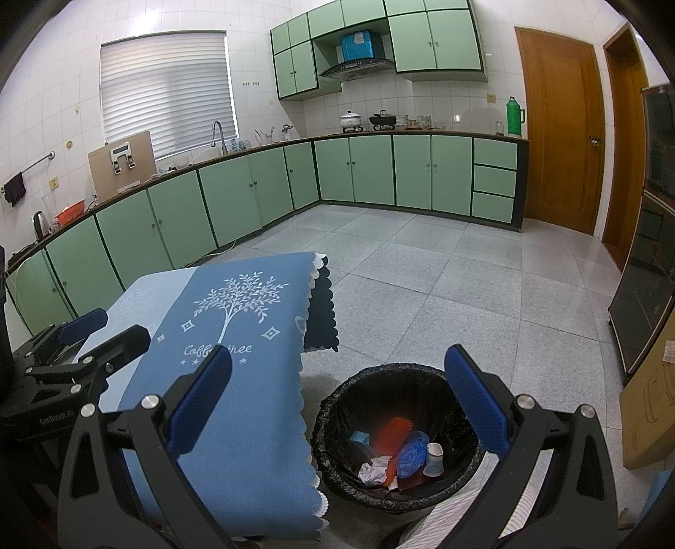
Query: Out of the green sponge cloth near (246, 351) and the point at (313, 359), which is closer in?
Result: I can't answer that: there isn't a green sponge cloth in the photo.
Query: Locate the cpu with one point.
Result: I can't see the cpu here.
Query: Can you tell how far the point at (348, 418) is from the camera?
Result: 550 millimetres
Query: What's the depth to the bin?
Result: 511 millimetres
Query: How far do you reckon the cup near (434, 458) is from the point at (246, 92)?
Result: 3284 millimetres
